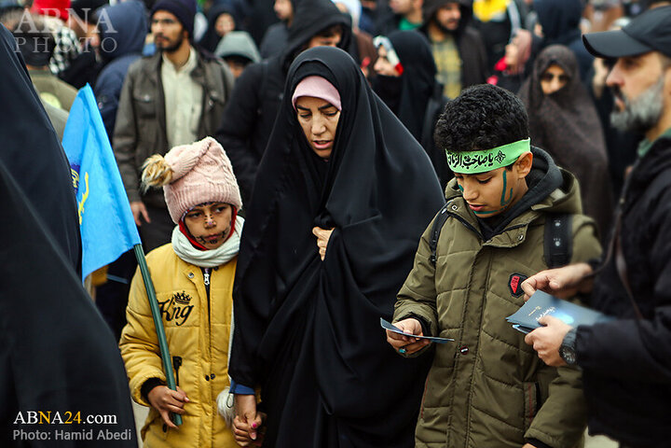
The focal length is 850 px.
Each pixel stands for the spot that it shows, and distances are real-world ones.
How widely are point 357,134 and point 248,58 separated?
500 cm

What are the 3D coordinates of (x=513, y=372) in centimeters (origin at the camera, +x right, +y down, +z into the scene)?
(58, 49, 278)

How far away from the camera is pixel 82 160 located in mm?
3969

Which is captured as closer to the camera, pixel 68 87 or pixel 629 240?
pixel 629 240

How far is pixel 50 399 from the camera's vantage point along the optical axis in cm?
178

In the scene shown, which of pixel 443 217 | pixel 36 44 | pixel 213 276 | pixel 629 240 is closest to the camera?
pixel 629 240

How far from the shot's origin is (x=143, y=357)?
11.8ft

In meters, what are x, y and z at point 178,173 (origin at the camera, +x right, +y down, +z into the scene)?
(-0.69, -0.22, 3.72)

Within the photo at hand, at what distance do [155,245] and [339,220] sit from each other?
8.49 ft

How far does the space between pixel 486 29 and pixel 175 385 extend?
6.51 m

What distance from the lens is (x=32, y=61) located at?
18.4ft

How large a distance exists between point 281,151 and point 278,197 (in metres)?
0.20

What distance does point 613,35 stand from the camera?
2285 millimetres

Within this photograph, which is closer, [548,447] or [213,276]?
[548,447]

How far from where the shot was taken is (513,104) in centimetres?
293

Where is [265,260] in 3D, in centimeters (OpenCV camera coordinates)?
(-30, 15, 357)

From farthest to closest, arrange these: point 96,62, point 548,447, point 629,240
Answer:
1. point 96,62
2. point 548,447
3. point 629,240

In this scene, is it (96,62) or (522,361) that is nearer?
(522,361)

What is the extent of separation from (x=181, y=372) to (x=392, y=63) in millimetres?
3319

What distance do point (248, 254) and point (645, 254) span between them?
183 centimetres

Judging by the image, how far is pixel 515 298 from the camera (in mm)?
2789

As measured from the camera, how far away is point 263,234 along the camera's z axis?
3588 millimetres

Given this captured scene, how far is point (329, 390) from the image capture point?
3.33 metres
